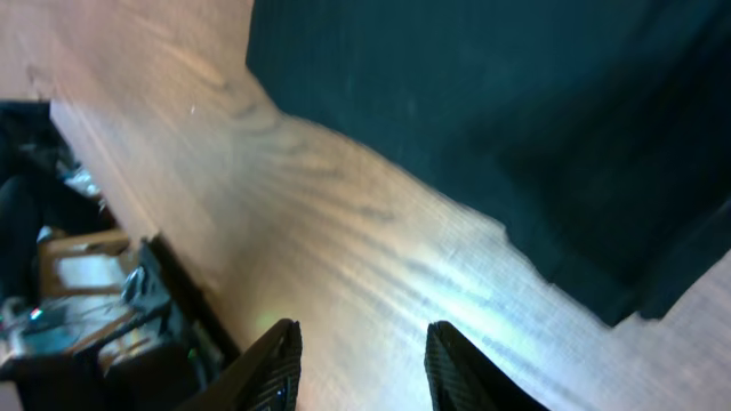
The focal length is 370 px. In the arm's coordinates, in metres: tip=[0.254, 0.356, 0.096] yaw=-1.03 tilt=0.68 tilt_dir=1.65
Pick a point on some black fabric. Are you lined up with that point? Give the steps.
Black fabric: pixel (541, 103)
Where the gripper would land if lowered vertically: (491, 251)
Offset right in the image ~ 0.019 m
Offset up in the image ~ 0.068 m
Image right, in the arm's axes = (cos(yaw), sin(yaw)) = (cos(-1.03), sin(-1.03)) = (0.515, -0.857)
Image up, in the arm's axes = (-sin(yaw), cos(yaw)) = (0.857, 0.515)
Move = offset right * image right + offset up * image up = 0.019 * (0.515, -0.857) + 0.068 * (0.857, 0.515) = (0.068, 0.019) m
Target = tip + move = (0.254, 0.356) + (0.068, 0.019) = (0.322, 0.375) m
Length of the move = sqrt(0.068**2 + 0.019**2) = 0.071 m
Lined up (within 0.02 m)? 0.071 >= 0.02, so no
